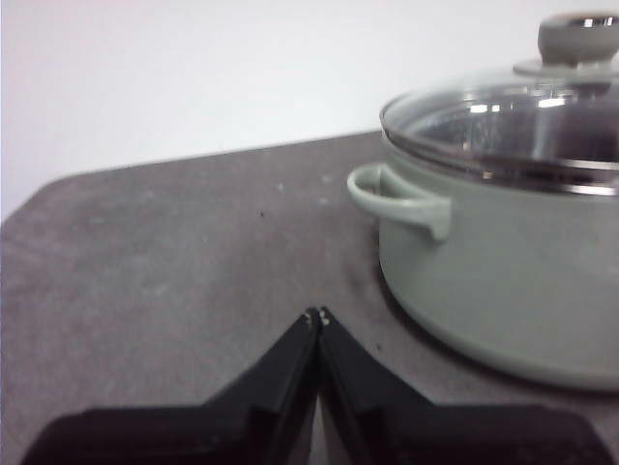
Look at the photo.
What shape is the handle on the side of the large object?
It is a curved loop.
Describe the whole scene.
A pale grey-green pot with a clear lid sits on a dark grey surface, with a plain white background behind it. The rest of the surface is empty. The dark fingers of a gripper reach in from the bottom of the view.
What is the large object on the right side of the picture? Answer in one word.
Pot
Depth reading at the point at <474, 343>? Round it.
Roughly 25 centimetres.
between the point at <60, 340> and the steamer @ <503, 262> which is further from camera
The point at <60, 340>.
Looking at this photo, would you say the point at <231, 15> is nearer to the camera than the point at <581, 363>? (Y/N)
N.
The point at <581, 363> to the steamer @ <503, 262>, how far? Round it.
Roughly 7 centimetres.
